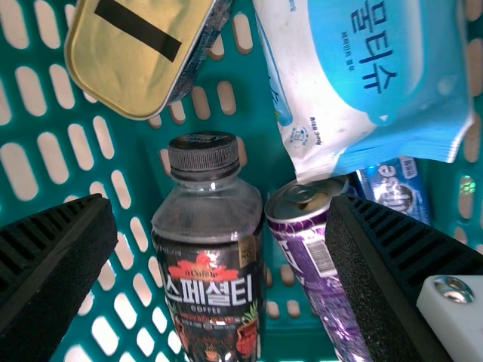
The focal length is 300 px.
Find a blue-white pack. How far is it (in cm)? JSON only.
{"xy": [362, 83], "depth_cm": 13.3}
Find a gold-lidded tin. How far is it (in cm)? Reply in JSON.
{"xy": [132, 53], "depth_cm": 14.2}
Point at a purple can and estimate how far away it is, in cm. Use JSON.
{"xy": [320, 268], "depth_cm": 16.6}
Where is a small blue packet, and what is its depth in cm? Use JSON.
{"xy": [396, 188], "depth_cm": 17.6}
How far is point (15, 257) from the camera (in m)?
0.077
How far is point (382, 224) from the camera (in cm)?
9.4
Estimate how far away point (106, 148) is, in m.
0.179
